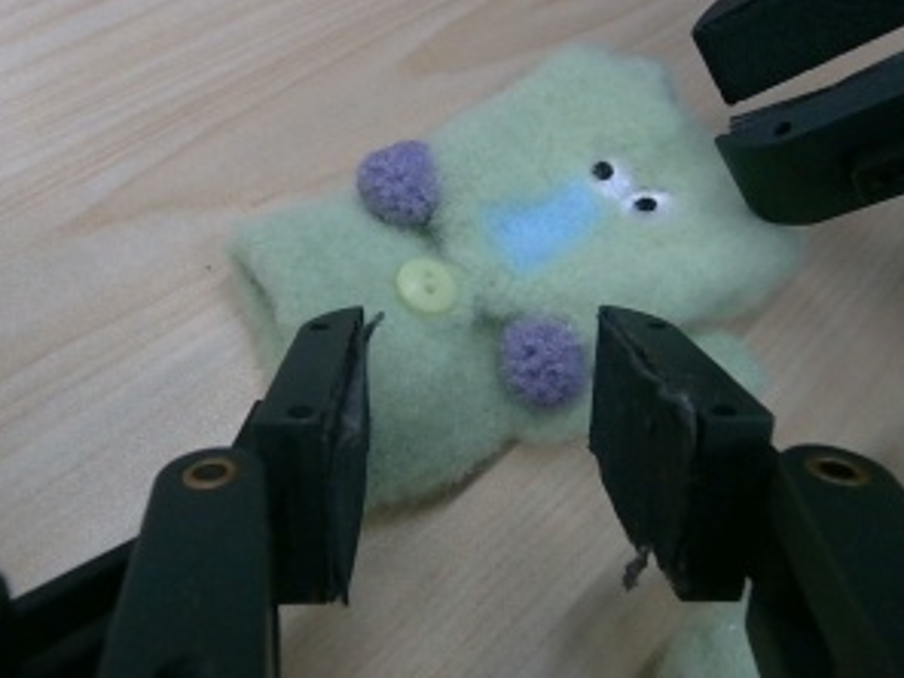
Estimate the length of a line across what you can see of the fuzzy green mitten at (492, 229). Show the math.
Real size ≈ 6.0 cm
Edges: (438, 130), (589, 409)
Size in pixels = √((589 − 438)² + (409 − 130)²) = 317 px
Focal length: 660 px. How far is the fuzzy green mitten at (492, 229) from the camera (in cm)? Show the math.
Distance = focal length × real size ÷ size in pixels = 660 × 6.0 ÷ 317 = 12.5 cm
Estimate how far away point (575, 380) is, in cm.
11.4
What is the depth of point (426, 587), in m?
0.11
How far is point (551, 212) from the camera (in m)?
0.13
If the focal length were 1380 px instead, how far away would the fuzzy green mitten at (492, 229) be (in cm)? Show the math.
Distance = focal length × real size ÷ size in pixels = 1380 × 6.0 ÷ 317 = 26.1 cm
